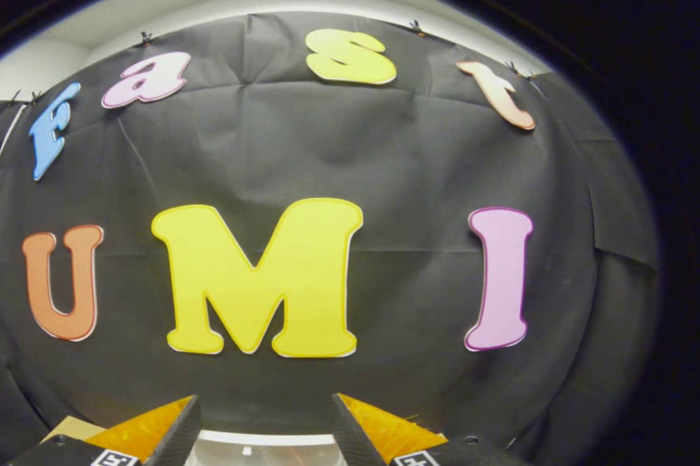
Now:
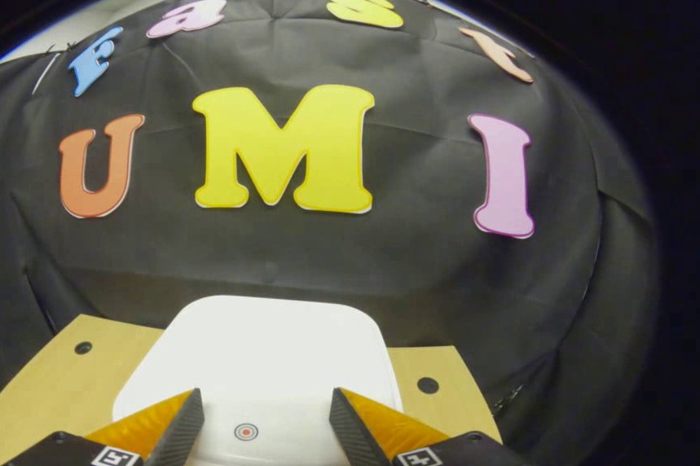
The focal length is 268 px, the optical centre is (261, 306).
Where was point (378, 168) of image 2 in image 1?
[363, 305]
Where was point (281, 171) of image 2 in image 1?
[257, 319]
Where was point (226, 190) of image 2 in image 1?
[199, 336]
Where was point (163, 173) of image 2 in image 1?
[130, 308]
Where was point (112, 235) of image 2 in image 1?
[88, 361]
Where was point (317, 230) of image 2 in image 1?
[299, 375]
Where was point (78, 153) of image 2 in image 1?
[41, 262]
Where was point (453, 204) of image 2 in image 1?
[443, 332]
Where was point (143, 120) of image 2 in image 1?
[102, 235]
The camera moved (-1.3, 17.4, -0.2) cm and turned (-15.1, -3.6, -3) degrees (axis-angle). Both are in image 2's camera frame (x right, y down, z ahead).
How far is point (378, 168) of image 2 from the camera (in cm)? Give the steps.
Match in image 1: (363, 305)
Lens distortion: too large to triangulate
Depth by eye ≈ 37.1 cm
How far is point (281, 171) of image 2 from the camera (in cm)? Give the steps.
Match in image 1: (257, 319)
Lens distortion: too large to triangulate
Depth by eye ≈ 41.1 cm
